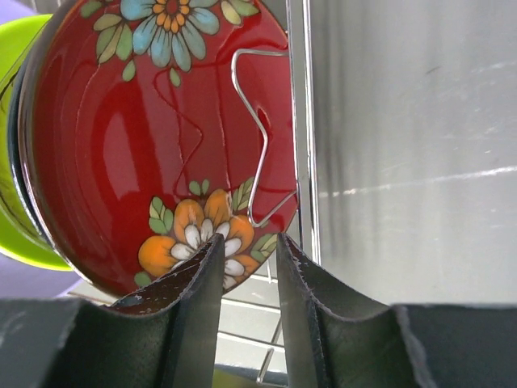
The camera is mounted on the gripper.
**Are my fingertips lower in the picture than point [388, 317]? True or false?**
False.

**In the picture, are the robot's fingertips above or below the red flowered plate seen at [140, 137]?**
Below.

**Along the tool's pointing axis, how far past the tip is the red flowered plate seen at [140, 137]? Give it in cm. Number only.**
3.1

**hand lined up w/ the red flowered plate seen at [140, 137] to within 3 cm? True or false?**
False.

